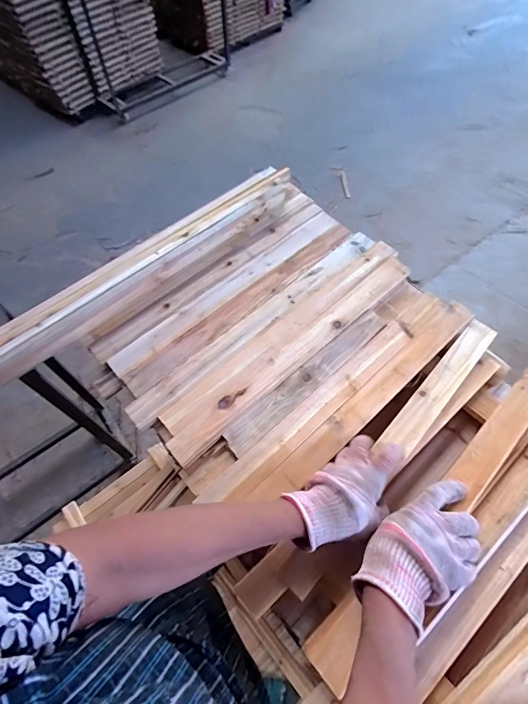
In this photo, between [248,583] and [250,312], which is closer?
[248,583]

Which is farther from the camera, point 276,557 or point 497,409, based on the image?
point 497,409

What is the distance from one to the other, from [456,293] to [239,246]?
7.898 feet

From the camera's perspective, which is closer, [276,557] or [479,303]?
[276,557]

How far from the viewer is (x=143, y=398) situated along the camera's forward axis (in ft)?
1.68

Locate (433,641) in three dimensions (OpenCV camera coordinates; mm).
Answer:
(187, 321, 391)

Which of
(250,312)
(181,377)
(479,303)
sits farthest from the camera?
(479,303)

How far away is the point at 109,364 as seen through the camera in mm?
534

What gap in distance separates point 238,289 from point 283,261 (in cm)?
9.9

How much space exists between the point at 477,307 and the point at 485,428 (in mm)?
2312

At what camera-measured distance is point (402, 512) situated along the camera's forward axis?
1.372 ft

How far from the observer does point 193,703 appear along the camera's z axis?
0.786 ft

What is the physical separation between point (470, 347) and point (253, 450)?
369 mm

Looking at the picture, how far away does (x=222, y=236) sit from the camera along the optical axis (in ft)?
2.03

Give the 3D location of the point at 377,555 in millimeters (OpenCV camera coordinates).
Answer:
(120, 215, 373)

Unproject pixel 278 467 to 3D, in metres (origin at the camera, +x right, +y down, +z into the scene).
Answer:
(0.019, 0.153, 0.469)

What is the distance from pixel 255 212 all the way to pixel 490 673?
703mm

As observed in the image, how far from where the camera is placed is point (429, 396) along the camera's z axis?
51.0 cm

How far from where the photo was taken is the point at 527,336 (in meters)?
2.25

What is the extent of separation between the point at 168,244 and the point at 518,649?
2.276ft

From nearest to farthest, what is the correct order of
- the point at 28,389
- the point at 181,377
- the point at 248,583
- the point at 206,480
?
1. the point at 248,583
2. the point at 206,480
3. the point at 181,377
4. the point at 28,389

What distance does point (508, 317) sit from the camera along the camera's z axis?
2.35 metres

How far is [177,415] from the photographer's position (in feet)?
1.64
